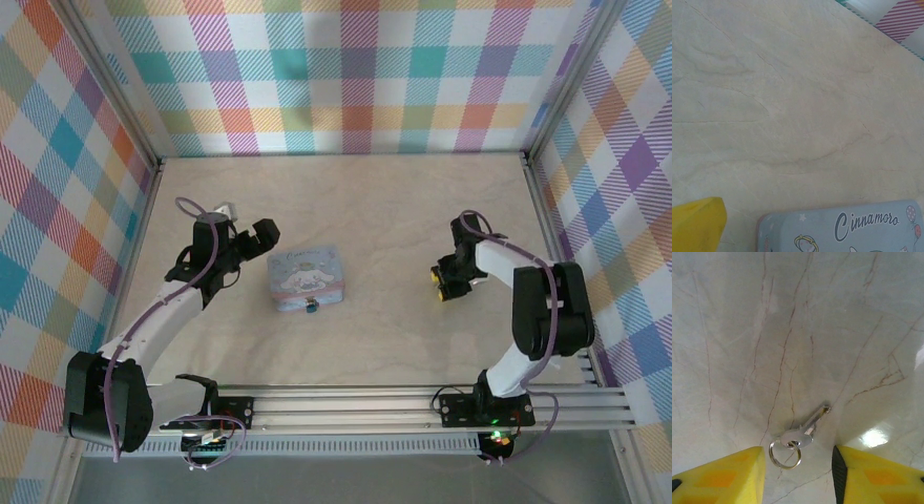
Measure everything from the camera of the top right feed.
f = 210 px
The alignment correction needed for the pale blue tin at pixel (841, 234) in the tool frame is 1.1 centimetres to the right and 8.9 centimetres down.
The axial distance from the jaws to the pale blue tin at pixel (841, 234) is 5.3 centimetres.
